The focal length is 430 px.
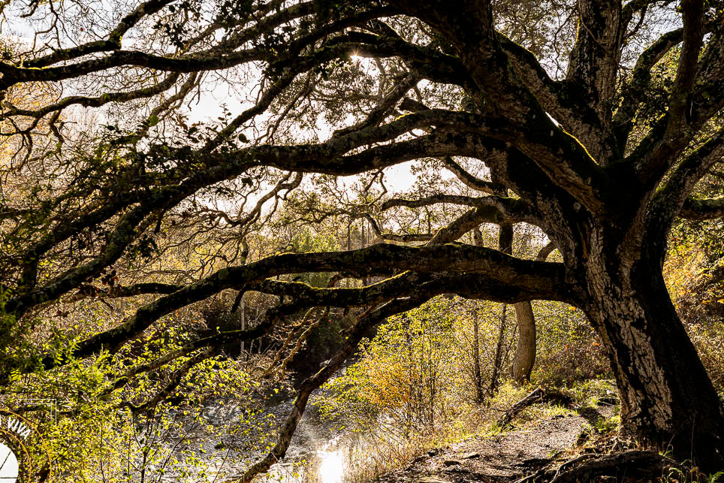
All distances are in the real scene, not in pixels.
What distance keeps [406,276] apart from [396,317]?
13.8 feet

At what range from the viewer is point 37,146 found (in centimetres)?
711

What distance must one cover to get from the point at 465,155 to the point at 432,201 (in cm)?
364

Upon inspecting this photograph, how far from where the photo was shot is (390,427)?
32.6 feet

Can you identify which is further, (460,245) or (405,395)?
(405,395)

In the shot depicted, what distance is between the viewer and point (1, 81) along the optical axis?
3.30 meters

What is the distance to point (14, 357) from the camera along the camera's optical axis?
267 centimetres

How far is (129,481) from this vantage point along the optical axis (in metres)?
3.63

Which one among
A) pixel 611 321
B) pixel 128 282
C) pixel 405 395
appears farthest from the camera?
pixel 405 395

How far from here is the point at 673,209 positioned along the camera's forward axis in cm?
480

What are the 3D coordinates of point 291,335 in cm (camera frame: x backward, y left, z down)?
(-628, 102, 137)

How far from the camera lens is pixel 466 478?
19.0ft

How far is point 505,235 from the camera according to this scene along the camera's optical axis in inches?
340

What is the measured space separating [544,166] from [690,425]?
293 cm

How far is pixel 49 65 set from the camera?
367 cm

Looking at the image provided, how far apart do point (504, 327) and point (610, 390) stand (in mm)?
3246

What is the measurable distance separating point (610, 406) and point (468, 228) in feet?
15.3

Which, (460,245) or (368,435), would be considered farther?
(368,435)

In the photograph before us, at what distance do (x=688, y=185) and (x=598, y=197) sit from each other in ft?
4.93

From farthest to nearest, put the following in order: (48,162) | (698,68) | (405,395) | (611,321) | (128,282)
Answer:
1. (405,395)
2. (128,282)
3. (48,162)
4. (611,321)
5. (698,68)

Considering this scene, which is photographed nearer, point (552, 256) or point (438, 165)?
point (438, 165)

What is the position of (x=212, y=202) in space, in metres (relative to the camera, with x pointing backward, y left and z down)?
(-3.45, 1.20, -0.31)

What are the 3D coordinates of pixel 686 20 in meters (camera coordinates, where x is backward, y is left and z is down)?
(-3.35, -2.56, -1.74)
